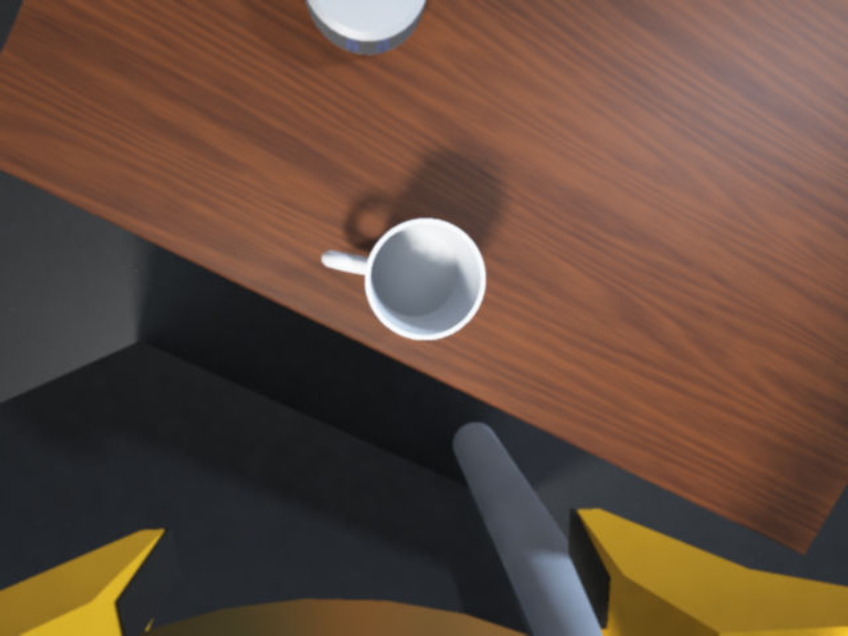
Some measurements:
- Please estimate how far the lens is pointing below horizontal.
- Roughly 79 deg
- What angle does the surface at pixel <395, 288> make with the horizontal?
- Roughly 0 deg
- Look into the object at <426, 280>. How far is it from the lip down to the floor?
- Roughly 0.074m
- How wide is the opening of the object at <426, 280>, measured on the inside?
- Roughly 0.070m
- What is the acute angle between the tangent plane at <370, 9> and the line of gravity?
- Roughly 90 deg
